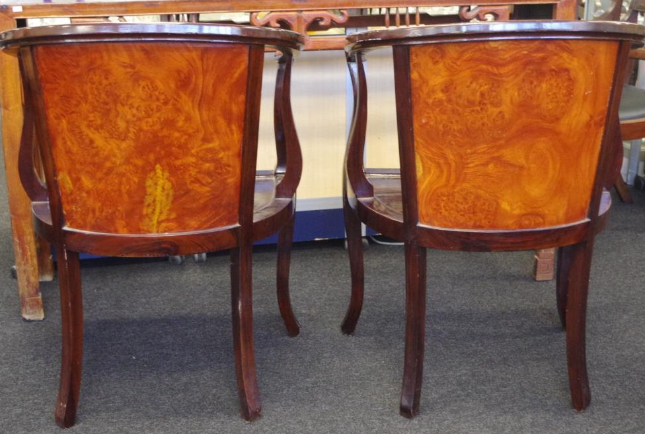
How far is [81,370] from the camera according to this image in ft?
5.43

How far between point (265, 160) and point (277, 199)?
0.77 m

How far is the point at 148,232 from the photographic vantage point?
141 centimetres

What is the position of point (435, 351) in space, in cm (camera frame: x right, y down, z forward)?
(27, 32, 183)

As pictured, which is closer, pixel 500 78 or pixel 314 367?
pixel 500 78

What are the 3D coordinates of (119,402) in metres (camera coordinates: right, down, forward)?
(-0.43, 0.39, 1.61)

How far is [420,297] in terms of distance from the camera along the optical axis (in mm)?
1496

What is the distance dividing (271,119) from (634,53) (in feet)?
4.32

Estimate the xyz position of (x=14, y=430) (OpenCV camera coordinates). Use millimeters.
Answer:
(-611, 423, 1510)

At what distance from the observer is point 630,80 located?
3278 mm

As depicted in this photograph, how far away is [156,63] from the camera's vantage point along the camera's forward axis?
129cm

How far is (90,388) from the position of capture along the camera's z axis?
1.68 metres

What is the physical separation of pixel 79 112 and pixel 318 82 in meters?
1.15

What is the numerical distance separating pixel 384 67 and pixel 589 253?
1087mm

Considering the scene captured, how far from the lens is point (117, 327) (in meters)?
1.98

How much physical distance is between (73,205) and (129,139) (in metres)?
0.18

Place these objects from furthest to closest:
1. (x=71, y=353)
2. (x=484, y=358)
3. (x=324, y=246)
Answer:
1. (x=324, y=246)
2. (x=484, y=358)
3. (x=71, y=353)

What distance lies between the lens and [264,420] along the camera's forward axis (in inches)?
60.7

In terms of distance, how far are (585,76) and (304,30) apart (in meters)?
0.82

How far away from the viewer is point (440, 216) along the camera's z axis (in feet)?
4.70

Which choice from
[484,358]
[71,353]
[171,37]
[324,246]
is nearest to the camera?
[171,37]

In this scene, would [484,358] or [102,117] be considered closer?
[102,117]

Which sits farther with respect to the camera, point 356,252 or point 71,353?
point 356,252
